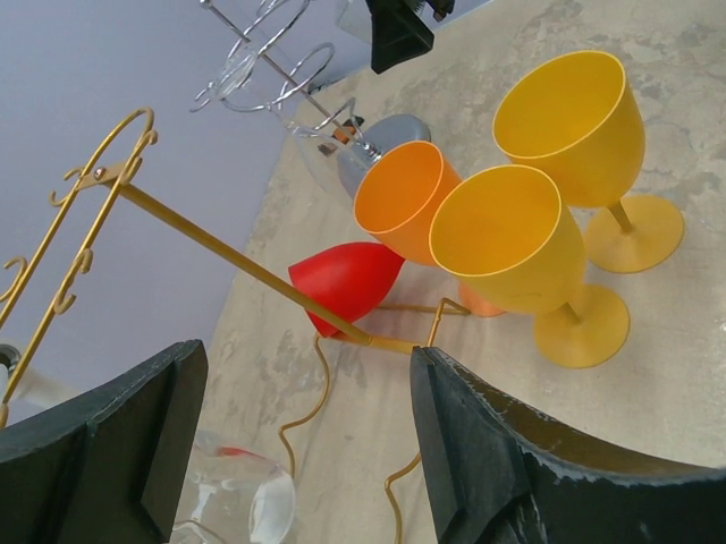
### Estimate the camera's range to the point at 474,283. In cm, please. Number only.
29.7

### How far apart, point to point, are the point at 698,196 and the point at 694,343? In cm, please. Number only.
12.4

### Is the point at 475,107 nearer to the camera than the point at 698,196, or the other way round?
point at 698,196

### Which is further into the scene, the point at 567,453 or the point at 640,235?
point at 640,235

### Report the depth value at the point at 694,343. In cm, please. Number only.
35.4

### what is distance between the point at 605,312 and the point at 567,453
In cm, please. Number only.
36.6

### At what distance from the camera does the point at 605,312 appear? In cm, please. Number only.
39.9

